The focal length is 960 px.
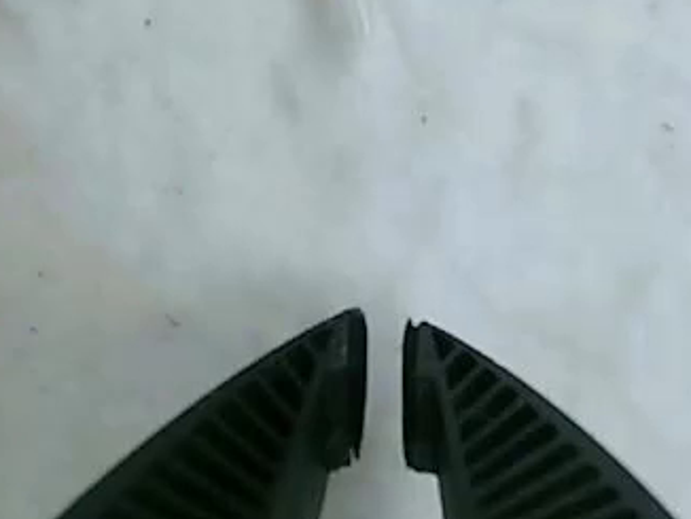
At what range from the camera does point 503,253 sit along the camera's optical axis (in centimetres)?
19.4

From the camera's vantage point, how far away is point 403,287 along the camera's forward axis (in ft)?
0.63

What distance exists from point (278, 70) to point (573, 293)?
2.95 inches

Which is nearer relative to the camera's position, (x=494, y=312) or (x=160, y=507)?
(x=160, y=507)

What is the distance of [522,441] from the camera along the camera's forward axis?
4.33 inches

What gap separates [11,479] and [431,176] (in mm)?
96

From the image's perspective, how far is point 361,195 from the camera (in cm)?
19.0

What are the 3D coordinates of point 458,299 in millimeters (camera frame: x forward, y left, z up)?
(192, -23, -8)

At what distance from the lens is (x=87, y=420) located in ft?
0.58

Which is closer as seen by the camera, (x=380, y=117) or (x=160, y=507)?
(x=160, y=507)

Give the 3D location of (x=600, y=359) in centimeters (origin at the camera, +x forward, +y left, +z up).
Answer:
(19.5, -5.2, -2.0)

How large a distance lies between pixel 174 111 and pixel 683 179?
10.6 cm

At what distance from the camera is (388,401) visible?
0.611 feet

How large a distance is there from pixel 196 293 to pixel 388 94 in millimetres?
55

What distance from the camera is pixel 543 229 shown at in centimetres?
19.6

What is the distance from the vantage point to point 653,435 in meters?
0.19

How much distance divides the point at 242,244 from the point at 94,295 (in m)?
0.03

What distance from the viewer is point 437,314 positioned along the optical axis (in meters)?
0.19

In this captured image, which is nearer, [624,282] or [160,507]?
[160,507]

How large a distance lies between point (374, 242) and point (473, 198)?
0.02m

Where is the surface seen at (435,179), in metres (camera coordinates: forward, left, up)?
(0.193, -0.018, 0.016)
